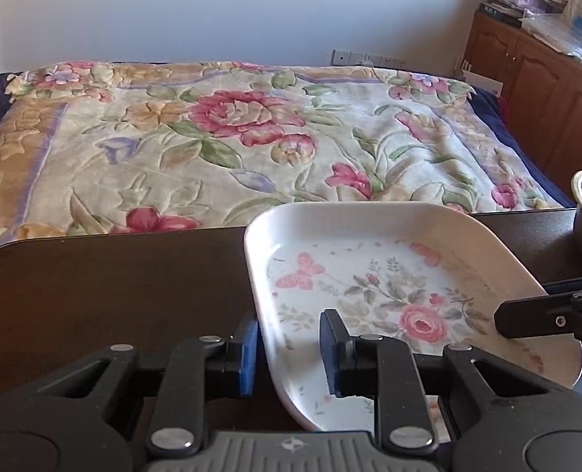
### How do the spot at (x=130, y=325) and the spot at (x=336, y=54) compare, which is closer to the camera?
spot at (x=130, y=325)

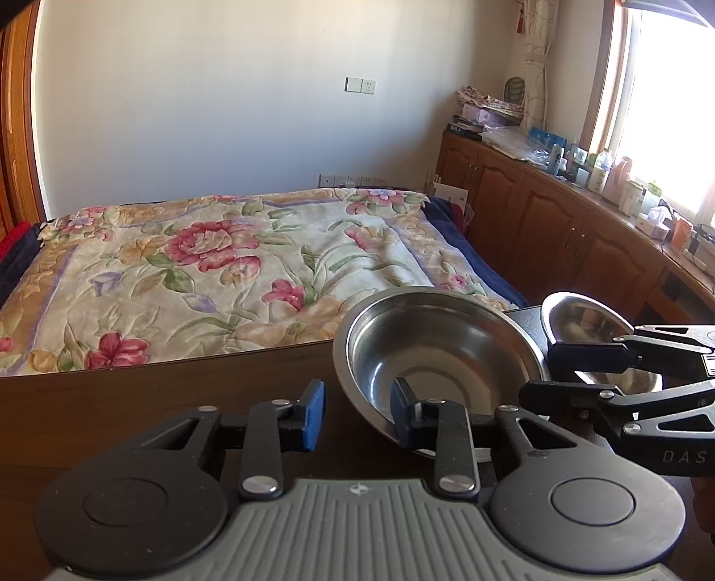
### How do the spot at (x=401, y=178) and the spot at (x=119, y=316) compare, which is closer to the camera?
spot at (x=119, y=316)

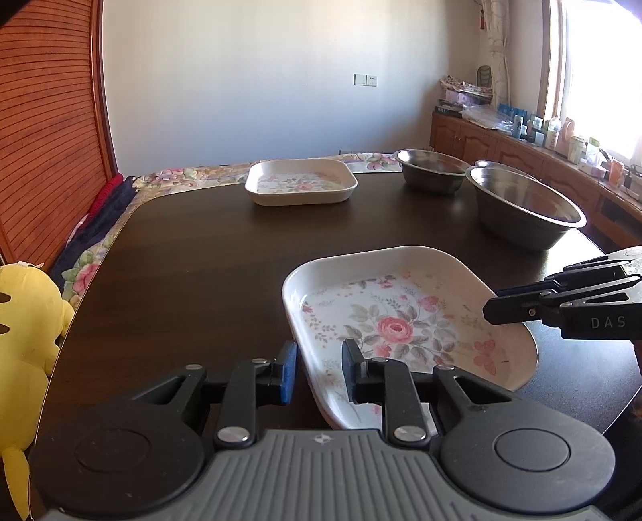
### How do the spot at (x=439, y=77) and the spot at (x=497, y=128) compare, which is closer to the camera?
spot at (x=497, y=128)

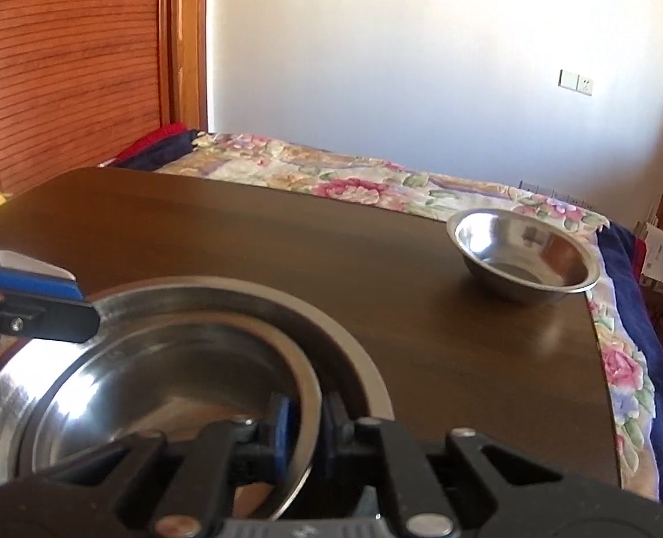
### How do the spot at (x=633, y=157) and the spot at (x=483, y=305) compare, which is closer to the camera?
spot at (x=483, y=305)

